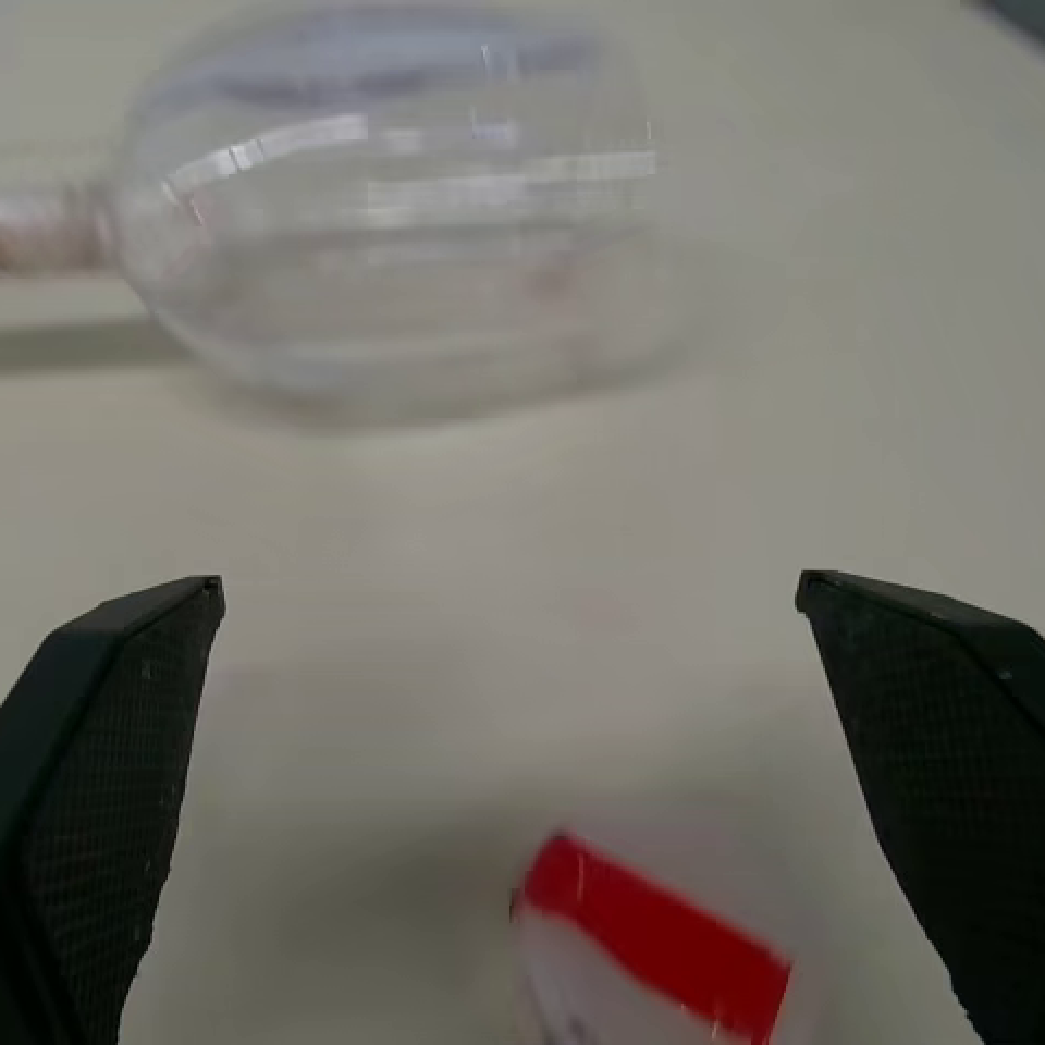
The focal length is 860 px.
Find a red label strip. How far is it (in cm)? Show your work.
Pixel: (671, 945)
Edge pixels: (535, 865), (779, 1008)
Size in the image = √((779 − 535)² + (1008 − 865)²) = 283 px
Actual size ≈ 3.2 cm
Depth = focal length × actual size ÷ size in the image = 860 × 3.2 ÷ 283 = 9.7 cm
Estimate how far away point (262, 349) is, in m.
0.167
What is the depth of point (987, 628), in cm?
7.3
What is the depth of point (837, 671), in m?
0.095
